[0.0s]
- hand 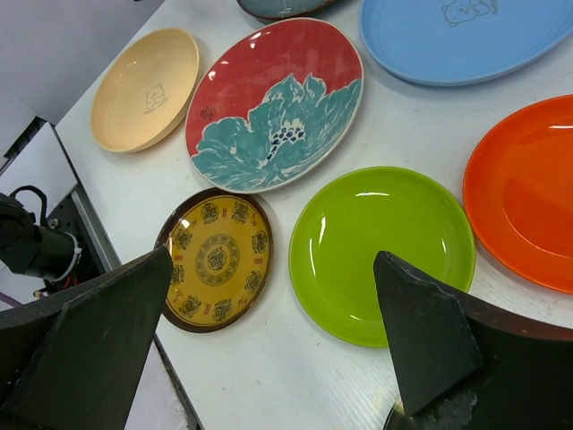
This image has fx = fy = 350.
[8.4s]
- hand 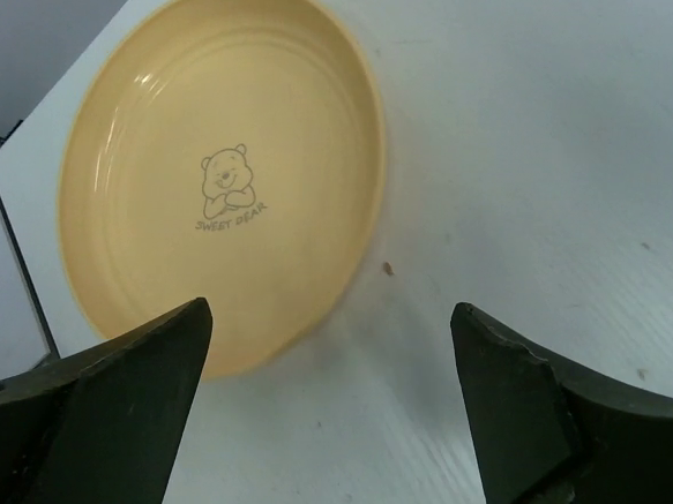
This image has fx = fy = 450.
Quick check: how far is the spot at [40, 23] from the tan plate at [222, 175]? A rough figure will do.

About 21 centimetres.

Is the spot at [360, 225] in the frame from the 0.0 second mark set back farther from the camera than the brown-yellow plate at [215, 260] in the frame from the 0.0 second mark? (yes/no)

No.

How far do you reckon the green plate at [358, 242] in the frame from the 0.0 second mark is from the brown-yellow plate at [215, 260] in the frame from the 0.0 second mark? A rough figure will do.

About 15 centimetres.

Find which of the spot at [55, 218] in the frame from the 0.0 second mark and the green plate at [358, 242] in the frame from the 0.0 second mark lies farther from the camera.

The spot at [55, 218] in the frame from the 0.0 second mark.

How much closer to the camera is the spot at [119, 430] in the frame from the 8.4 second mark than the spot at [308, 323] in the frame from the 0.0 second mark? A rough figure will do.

22 centimetres.

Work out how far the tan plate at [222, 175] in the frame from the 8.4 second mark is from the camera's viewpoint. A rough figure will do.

About 24 centimetres.

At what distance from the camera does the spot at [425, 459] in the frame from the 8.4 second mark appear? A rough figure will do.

About 19 centimetres.

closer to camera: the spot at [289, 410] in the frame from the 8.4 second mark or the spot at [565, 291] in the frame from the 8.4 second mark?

The spot at [565, 291] in the frame from the 8.4 second mark.

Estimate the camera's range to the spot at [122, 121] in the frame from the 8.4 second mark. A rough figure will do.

About 27 centimetres.

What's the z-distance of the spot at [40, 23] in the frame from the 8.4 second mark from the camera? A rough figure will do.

About 33 centimetres.

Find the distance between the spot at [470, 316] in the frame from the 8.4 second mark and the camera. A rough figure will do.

About 13 centimetres.

